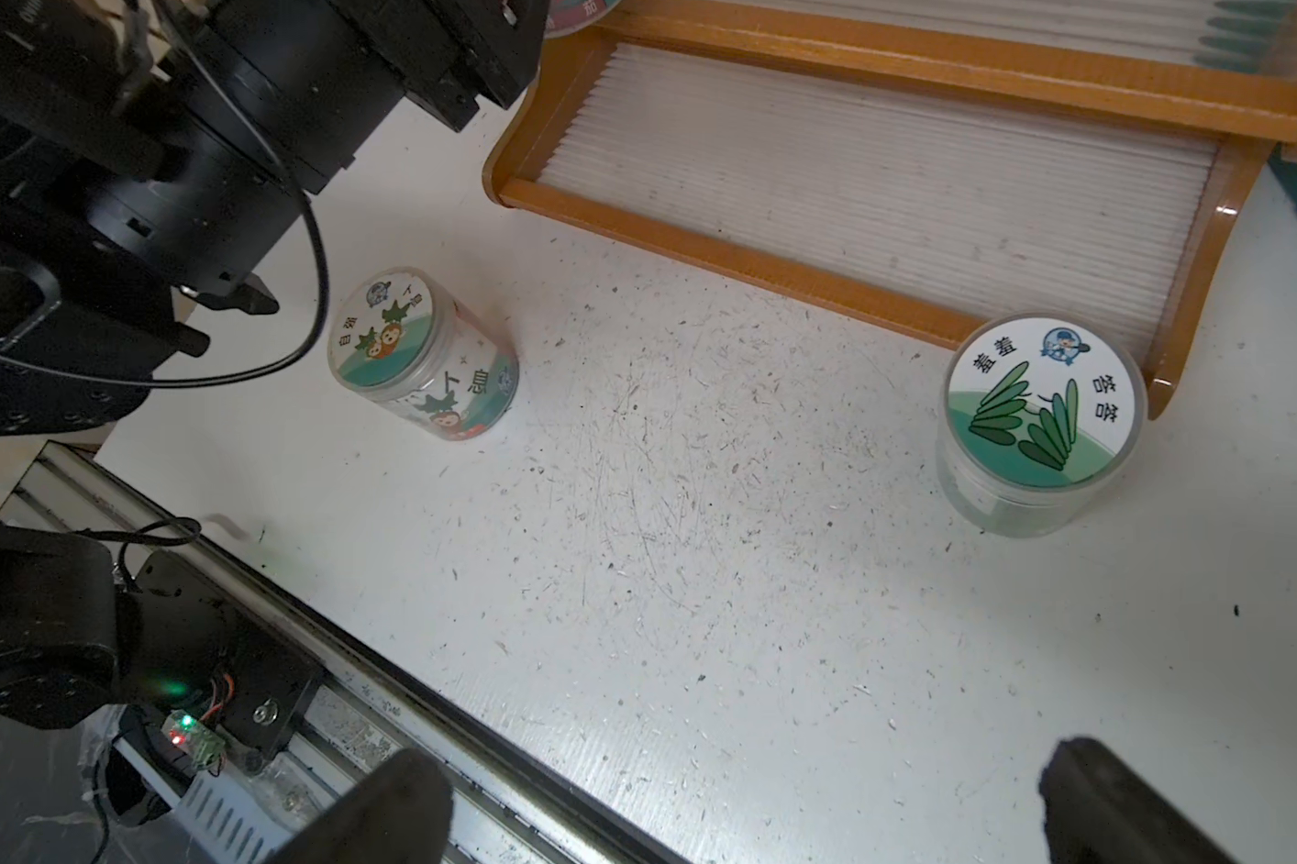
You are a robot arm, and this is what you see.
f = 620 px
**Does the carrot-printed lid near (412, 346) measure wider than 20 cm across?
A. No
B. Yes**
A

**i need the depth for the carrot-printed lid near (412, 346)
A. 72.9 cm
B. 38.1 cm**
B

